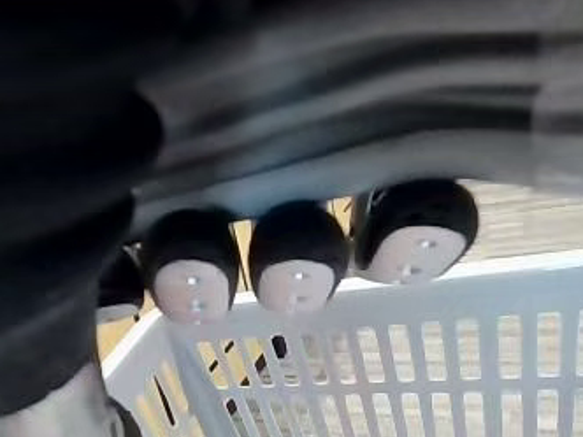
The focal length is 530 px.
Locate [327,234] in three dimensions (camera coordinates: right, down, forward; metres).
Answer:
(0.006, 0.003, 0.090)

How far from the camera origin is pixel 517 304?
272 mm

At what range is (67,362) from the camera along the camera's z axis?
68 millimetres

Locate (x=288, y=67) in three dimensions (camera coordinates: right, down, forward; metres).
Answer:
(-0.001, -0.019, 0.074)

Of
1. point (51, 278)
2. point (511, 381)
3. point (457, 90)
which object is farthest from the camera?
point (511, 381)

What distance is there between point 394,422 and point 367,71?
249 mm

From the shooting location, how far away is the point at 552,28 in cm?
7.2

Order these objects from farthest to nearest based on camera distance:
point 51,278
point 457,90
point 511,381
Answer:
point 511,381 > point 457,90 > point 51,278

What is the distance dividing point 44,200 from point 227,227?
0.127 ft

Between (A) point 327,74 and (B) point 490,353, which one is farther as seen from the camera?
(B) point 490,353

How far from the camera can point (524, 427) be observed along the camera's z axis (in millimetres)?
265

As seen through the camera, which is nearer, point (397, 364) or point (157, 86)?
point (157, 86)

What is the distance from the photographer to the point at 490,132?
8.4 cm

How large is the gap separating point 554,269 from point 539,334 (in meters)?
0.031

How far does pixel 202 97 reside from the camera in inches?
2.92

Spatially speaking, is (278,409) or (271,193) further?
(278,409)

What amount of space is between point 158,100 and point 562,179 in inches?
2.33

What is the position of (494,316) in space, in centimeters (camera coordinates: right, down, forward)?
(9.8, 4.9, 27.5)

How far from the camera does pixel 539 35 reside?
72 millimetres

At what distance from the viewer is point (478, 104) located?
0.080 meters

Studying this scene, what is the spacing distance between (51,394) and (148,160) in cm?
3.6

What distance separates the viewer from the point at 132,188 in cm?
7.0
